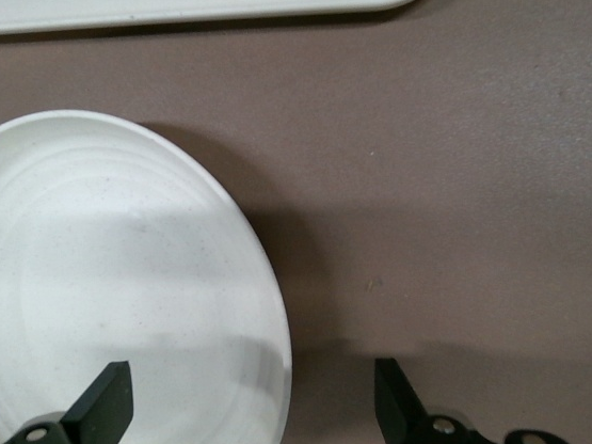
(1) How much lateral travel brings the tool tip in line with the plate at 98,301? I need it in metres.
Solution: 0.078 metres to the left.
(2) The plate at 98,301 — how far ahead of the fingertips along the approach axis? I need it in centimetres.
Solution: Approx. 4.0 centimetres.
